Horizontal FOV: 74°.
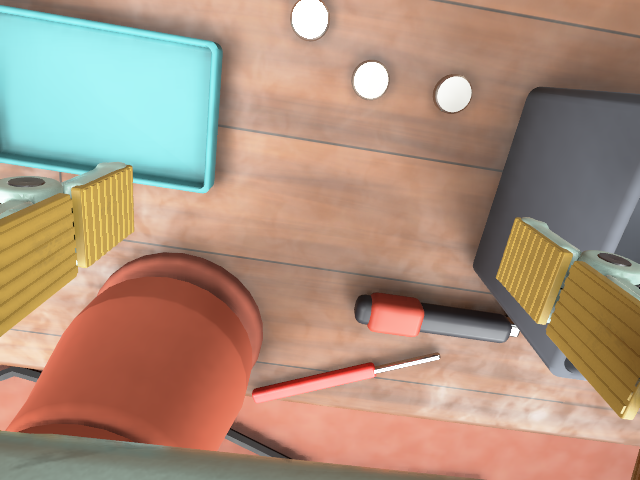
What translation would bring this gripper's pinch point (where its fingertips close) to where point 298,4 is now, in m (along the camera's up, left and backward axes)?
(0.199, 0.020, -0.171)

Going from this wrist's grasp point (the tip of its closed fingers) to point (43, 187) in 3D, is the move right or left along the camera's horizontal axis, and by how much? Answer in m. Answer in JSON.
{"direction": "left", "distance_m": 0.096}

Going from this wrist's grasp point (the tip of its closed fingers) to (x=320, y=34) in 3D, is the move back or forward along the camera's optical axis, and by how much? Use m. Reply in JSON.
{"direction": "forward", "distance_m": 0.180}

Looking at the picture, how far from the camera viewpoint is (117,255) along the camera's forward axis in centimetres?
47.4

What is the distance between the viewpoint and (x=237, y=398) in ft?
1.333

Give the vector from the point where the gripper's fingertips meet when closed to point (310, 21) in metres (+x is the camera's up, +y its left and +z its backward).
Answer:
(0.187, 0.010, -0.176)

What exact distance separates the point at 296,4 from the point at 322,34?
0.108ft

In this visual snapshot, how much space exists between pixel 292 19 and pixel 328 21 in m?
0.032

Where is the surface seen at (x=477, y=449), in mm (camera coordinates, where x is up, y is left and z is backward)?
(-321, -241, -646)

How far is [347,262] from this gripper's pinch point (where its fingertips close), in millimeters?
279

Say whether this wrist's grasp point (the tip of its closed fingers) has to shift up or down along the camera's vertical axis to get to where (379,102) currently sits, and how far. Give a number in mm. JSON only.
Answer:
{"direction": "up", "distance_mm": 126}

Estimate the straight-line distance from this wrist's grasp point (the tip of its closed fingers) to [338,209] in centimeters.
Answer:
25.4

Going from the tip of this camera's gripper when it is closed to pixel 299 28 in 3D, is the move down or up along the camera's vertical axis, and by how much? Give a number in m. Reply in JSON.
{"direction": "up", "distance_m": 0.182}

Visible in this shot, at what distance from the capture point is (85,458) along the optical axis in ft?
0.096

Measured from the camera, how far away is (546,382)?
53.6cm

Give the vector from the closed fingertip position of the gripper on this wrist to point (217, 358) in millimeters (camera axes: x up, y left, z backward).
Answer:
(-115, 94, -183)

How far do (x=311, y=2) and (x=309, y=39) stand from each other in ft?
0.097

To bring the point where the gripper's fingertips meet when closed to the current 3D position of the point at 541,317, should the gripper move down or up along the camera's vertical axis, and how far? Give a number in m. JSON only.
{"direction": "down", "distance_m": 0.039}

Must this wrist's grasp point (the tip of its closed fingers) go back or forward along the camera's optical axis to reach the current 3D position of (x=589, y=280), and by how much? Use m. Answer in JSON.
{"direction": "back", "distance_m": 0.057}

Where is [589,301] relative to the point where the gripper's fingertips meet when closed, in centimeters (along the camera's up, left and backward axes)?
(-2.9, -8.9, 5.8)
